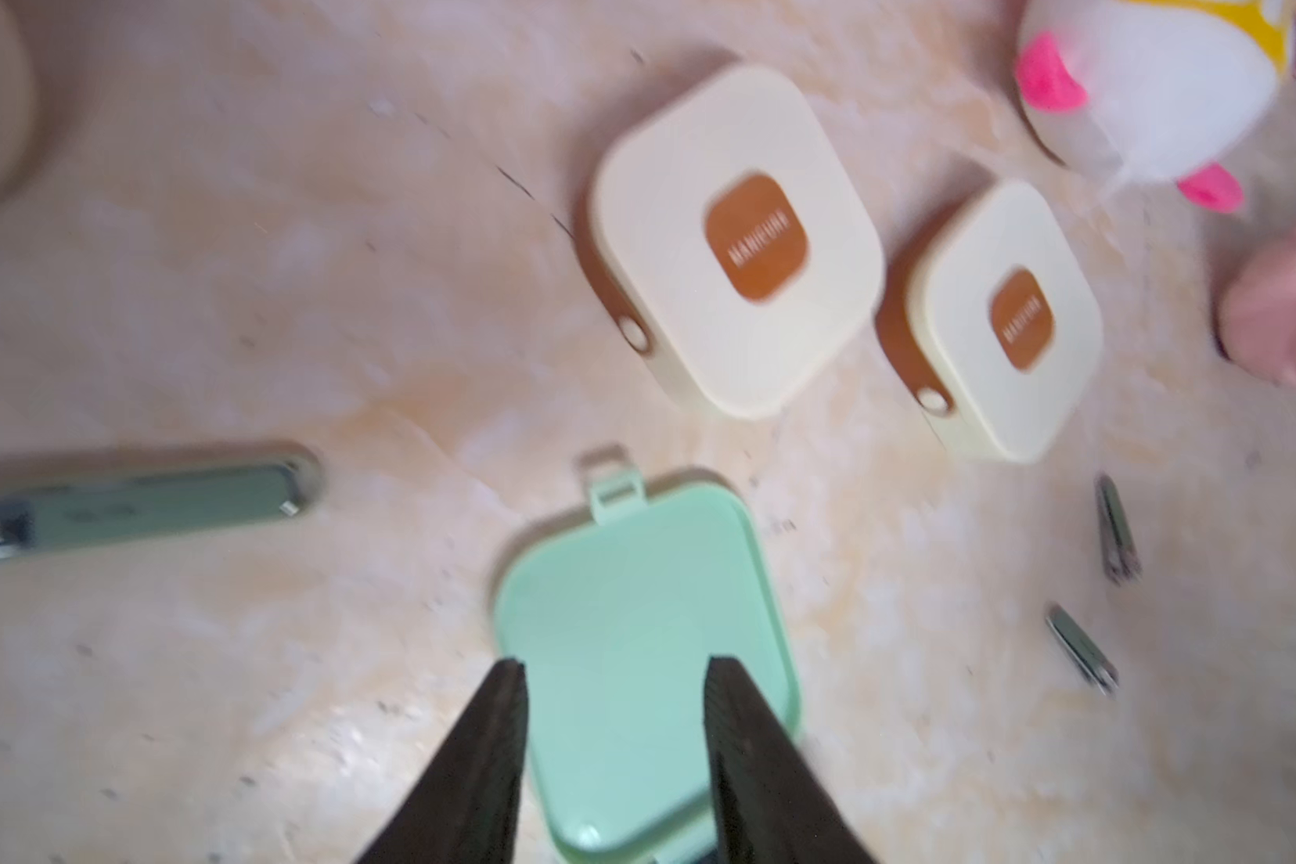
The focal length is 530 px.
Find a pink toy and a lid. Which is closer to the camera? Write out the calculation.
Pink toy: pixel (1165, 14), depth ≈ 22.5 cm
Lid: pixel (732, 229), depth ≈ 18.8 cm
Comparison: 18.8 < 22.5
Answer: lid
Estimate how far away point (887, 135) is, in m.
0.255
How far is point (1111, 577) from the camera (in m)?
0.305
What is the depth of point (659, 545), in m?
0.198
